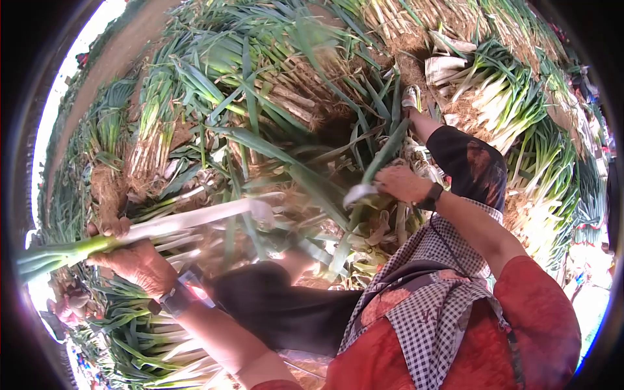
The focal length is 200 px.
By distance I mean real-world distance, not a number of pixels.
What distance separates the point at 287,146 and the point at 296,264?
382 mm

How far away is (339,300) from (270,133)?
0.557 metres

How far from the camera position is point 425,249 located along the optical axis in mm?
401

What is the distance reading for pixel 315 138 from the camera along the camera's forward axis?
642mm

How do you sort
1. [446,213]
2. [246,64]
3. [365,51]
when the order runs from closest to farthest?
[446,213] → [246,64] → [365,51]

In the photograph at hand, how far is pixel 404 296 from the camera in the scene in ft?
1.015

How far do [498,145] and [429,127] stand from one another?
1.478ft

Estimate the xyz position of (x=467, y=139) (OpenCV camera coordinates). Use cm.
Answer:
(37.7, -17.2, 38.2)

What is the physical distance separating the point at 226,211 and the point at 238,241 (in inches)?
18.12

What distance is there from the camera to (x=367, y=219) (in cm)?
55.8

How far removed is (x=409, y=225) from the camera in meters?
0.567

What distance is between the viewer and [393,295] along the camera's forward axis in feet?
1.064

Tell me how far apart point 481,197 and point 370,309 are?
1.122 ft

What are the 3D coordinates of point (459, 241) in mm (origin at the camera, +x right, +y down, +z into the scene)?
(308, 75, 355)

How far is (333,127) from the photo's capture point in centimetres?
62.4

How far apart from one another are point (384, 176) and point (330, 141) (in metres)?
0.255

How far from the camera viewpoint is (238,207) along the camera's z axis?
33.0 centimetres

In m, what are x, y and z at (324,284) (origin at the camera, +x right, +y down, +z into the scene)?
(0.022, 0.295, 0.728)

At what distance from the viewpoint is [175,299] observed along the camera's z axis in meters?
0.203

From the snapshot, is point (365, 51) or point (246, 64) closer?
point (246, 64)

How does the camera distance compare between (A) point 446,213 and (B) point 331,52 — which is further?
(B) point 331,52

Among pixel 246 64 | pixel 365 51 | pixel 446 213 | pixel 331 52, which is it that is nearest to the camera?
pixel 446 213
